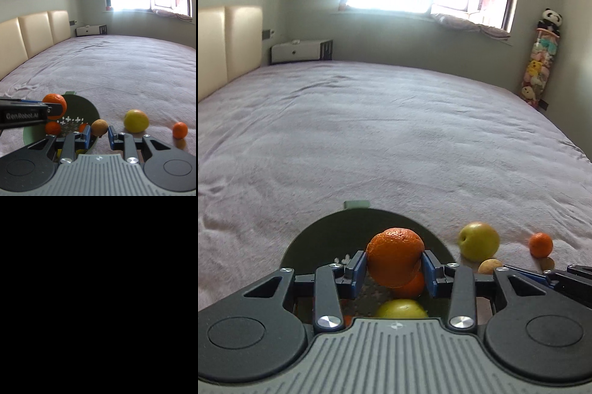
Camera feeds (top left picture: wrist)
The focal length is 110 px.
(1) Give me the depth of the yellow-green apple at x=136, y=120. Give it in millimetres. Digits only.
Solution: 265
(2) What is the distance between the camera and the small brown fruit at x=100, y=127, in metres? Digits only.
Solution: 0.137
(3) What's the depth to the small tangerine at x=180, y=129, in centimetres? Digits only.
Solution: 22.7
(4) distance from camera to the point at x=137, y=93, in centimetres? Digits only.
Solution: 40.2
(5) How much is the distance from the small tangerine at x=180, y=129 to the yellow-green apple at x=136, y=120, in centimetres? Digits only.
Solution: 12.6
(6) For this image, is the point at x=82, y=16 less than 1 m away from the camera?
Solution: no
